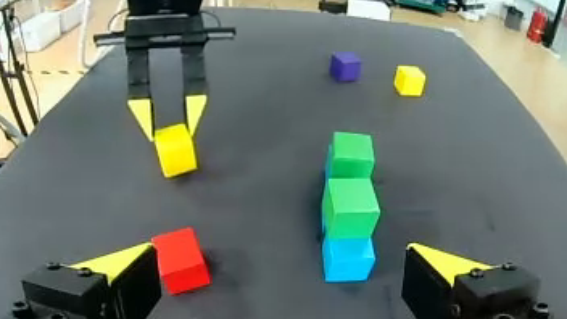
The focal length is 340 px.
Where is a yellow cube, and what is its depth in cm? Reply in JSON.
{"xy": [174, 142], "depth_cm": 27.0}
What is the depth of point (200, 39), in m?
0.299
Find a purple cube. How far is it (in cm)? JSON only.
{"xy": [345, 65], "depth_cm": 43.9}
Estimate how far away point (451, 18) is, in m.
3.509
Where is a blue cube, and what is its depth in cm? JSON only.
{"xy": [350, 258], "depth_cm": 20.8}
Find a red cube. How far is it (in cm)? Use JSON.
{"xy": [181, 261], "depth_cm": 19.2}
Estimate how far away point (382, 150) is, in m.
0.343
